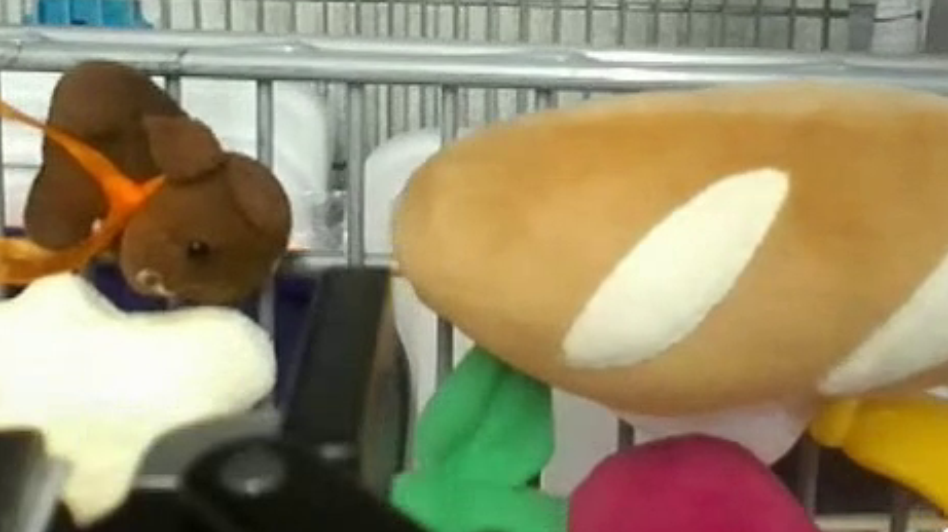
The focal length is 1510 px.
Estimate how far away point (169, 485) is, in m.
0.12
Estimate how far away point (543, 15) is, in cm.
97.0
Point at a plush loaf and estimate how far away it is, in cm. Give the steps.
Pixel: (768, 243)
Endpoints: (757, 84), (779, 406)
Size in the image = sqrt((779 - 757)**2 + (406 - 84)**2) = 323 px
True size ~ 5.9 cm
Depth = focal length * true size / size in the image = 1510 * 5.9 / 323 = 27.6 cm
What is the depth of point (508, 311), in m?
0.28
